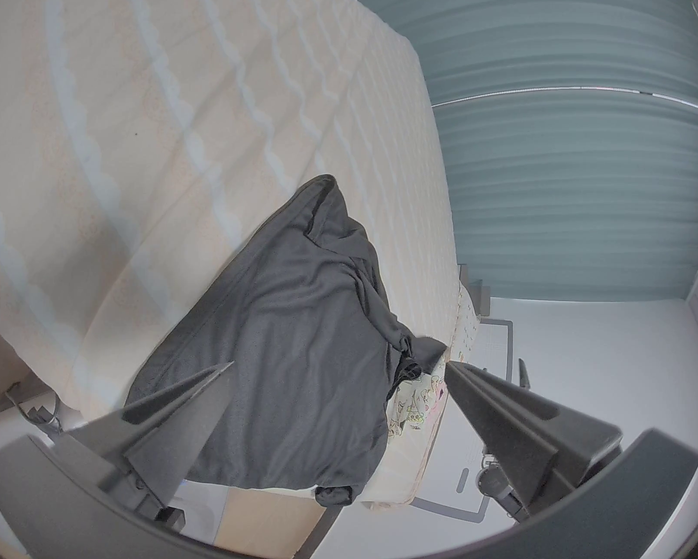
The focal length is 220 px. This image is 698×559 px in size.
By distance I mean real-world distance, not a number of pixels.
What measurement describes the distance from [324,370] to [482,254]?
1.90 metres

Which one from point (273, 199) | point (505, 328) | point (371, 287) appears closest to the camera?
point (273, 199)

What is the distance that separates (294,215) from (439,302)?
2.855 ft

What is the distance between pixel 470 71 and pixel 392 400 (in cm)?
168.1

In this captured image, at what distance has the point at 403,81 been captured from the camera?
0.56 metres

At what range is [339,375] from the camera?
318mm

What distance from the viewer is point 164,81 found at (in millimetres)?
97

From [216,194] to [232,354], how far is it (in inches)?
5.20

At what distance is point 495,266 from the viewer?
1.77 metres

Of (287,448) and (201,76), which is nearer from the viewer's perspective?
(201,76)

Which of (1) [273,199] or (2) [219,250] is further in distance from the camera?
(1) [273,199]

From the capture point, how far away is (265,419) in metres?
0.20

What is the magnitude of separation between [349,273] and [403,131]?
46.7cm

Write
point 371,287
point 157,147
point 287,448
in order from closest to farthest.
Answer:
point 157,147 → point 287,448 → point 371,287

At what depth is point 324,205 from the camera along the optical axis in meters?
0.25

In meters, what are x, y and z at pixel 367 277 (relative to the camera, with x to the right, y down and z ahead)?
(0.027, -0.003, 0.335)

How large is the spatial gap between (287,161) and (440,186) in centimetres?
97.9

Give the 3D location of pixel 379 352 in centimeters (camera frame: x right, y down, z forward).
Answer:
(5.9, 14.3, 42.9)

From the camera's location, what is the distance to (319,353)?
0.28m

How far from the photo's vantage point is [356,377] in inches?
14.19

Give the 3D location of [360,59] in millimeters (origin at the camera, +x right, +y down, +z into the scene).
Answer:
(29, -438, 326)

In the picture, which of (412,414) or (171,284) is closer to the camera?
(171,284)

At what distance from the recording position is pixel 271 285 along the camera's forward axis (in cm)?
20.4
